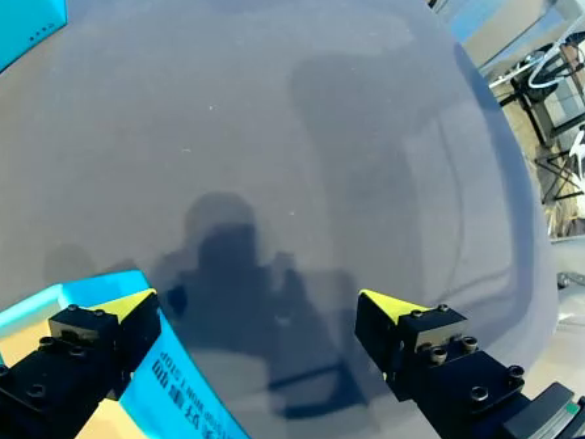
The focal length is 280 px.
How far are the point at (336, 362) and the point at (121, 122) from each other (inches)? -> 14.6
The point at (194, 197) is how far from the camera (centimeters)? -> 27.2
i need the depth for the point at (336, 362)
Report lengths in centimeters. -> 28.7
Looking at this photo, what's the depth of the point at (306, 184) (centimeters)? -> 29.8
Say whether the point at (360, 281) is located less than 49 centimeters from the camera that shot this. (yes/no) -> Yes.
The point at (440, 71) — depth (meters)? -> 0.365
